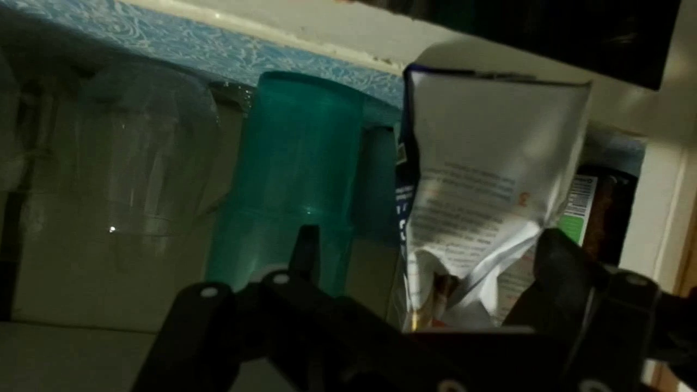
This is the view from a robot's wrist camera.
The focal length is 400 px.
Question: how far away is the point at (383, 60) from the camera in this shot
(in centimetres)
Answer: Around 16.8 centimetres.

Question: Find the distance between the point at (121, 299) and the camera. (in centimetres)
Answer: Its depth is about 42.5 centimetres.

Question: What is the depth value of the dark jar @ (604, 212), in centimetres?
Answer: Roughly 33.9 centimetres.

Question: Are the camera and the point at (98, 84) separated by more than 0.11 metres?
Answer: Yes

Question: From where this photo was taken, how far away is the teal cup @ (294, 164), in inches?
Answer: Depth: 9.1 inches.

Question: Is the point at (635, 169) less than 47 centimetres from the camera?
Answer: Yes

